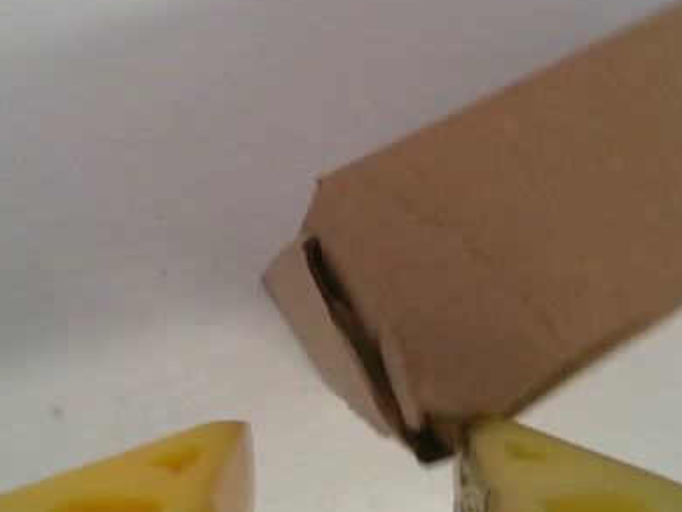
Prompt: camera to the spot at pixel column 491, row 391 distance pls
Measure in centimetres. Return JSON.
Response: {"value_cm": 9.7}

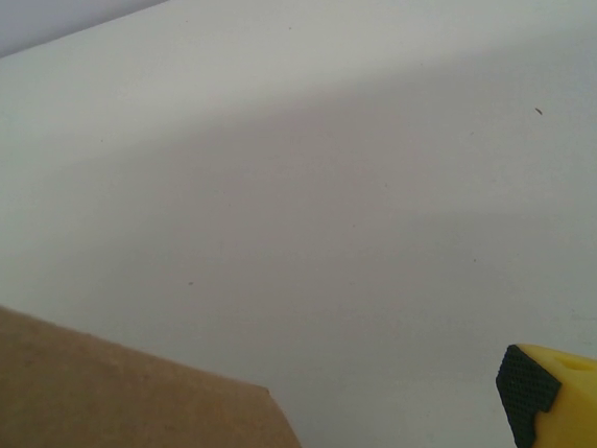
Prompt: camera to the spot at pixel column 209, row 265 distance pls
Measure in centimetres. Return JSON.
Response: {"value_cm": 26.3}

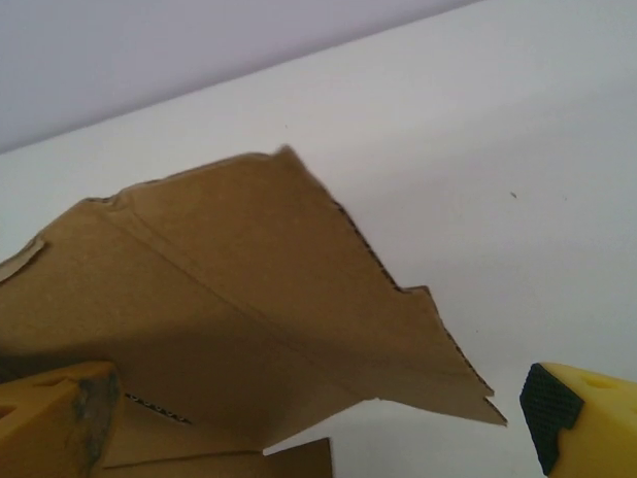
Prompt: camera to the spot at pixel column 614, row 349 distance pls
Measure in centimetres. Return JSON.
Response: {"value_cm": 19.7}

